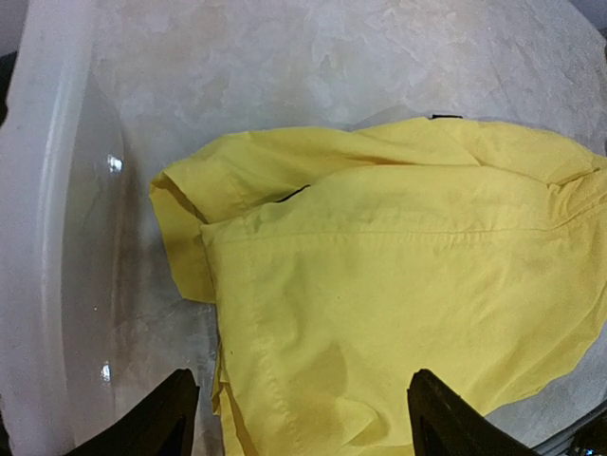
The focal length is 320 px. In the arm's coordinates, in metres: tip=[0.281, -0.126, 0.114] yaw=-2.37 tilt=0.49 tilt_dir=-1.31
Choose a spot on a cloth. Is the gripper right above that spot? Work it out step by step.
Cloth: at (441, 244)
Spot straight below the gripper: (274, 337)
Gap right in the image ≈ 0.115 m
Gap up in the image ≈ 0.038 m
Image right, in the arm's axes = (cos(yaw), sin(yaw)) = (cos(-2.37), sin(-2.37)) = (-0.717, -0.697)
Image up, in the arm's axes = (-sin(yaw), cos(yaw)) = (0.697, -0.717)
Move = gap right · image right + gap up · image up = 0.115 · (-0.717, -0.697) + 0.038 · (0.697, -0.717) = (-0.056, -0.107) m
Target = tip + move = (0.281, -0.126) + (-0.056, -0.107) = (0.225, -0.233) m
Distance to move = √((-0.056)² + (-0.107)²) = 0.121 m
Lined up (within 0.02 m)? 0.121 ≥ 0.02, so no
